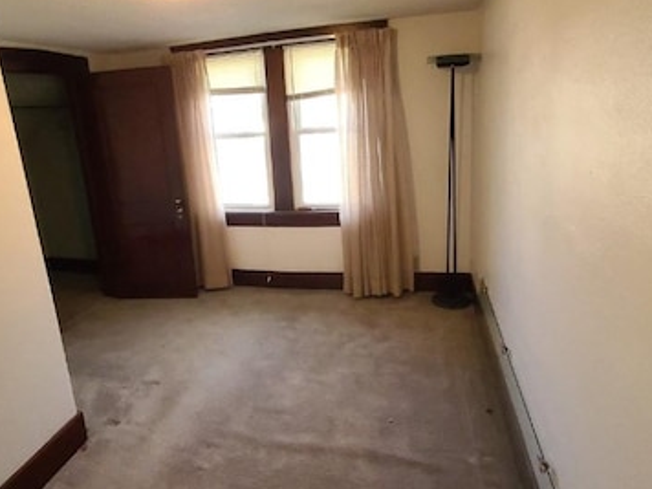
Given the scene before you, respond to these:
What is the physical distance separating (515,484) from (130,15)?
3.12 m

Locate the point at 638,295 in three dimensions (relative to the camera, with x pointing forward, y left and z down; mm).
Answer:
(1062, -644, 108)

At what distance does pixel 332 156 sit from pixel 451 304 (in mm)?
1544

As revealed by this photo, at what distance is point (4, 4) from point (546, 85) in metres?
2.47

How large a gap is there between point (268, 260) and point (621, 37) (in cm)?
351

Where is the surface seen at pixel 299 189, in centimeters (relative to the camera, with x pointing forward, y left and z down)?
(416, 26, -48)

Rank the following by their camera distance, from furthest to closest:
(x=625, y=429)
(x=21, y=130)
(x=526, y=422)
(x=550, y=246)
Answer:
(x=21, y=130) → (x=526, y=422) → (x=550, y=246) → (x=625, y=429)

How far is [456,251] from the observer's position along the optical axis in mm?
4074

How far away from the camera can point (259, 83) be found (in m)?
3.97

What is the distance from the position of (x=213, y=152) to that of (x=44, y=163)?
2.30 meters

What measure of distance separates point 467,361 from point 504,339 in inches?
13.8

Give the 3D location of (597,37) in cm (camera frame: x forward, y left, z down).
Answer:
(128, -68, -52)

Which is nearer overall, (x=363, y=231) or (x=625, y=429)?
(x=625, y=429)

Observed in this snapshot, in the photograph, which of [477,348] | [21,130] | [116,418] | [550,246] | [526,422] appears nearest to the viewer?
[550,246]

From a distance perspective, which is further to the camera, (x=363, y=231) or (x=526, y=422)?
(x=363, y=231)

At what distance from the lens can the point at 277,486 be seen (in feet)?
6.82

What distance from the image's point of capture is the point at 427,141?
3.87 metres

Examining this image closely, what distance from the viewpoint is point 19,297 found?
2.00 meters

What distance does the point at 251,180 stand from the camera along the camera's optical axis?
4.24 metres

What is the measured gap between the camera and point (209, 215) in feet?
13.8

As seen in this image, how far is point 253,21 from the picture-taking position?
3232 millimetres

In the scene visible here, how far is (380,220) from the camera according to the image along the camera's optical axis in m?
3.90

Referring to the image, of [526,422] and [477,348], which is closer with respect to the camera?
[526,422]
